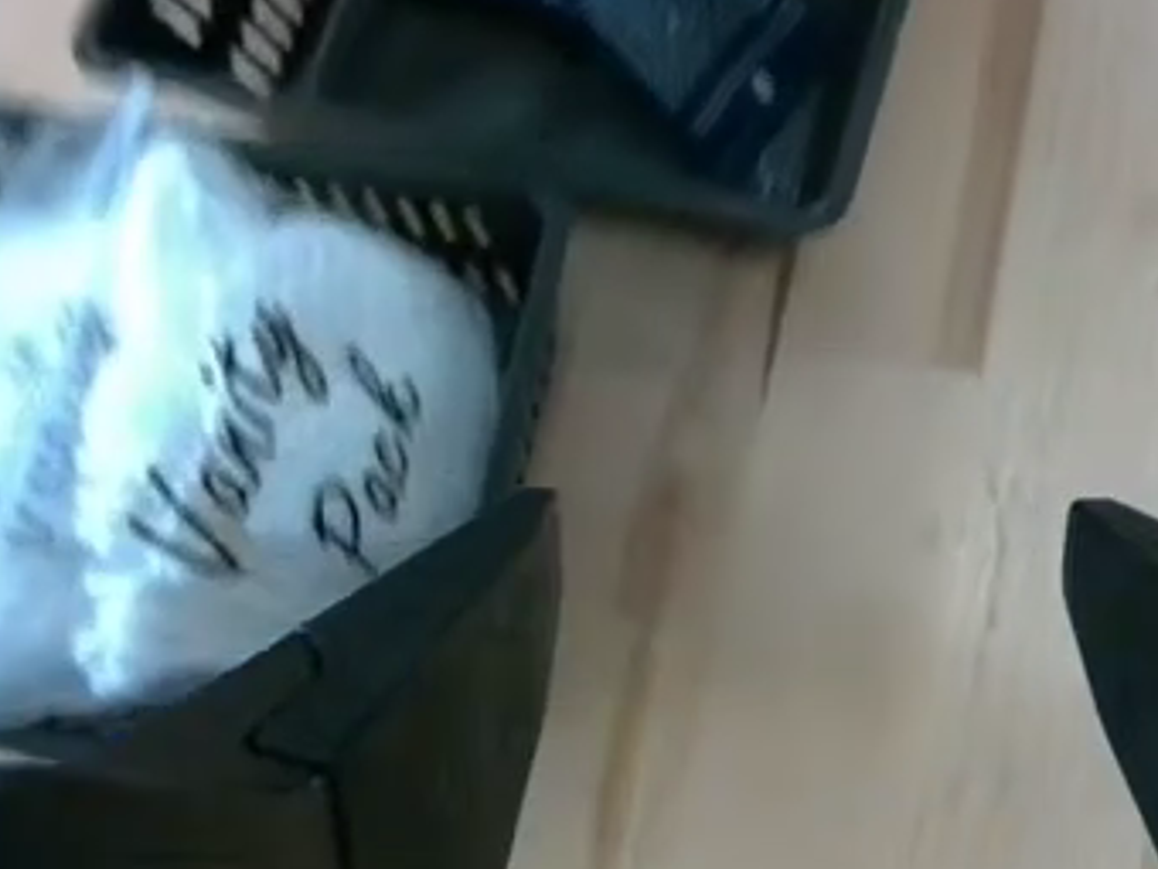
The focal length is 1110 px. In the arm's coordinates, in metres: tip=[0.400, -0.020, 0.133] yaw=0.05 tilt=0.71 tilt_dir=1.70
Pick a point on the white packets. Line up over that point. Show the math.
White packets: pixel (59, 475)
Where the gripper would land: (812, 649)
Offset right in the image ≈ -0.119 m
Offset up in the image ≈ 0.022 m
Image right, in the arm's axes = (cos(yaw), sin(yaw)) = (cos(0.05), sin(0.05)) = (0.999, 0.050)
Image up, in the arm's axes = (-sin(yaw), cos(yaw)) = (-0.050, 0.999)
Move = offset right · image right + offset up · image up = -0.119 · (0.999, 0.050) + 0.022 · (-0.050, 0.999) = (-0.120, 0.016) m
New position = tip + move = (0.400, -0.020) + (-0.120, 0.016) = (0.280, -0.004) m
Distance to move = √((-0.120)² + 0.016²) = 0.121 m
Already lined up (within 0.02 m)? 0.121 ≥ 0.02, so no
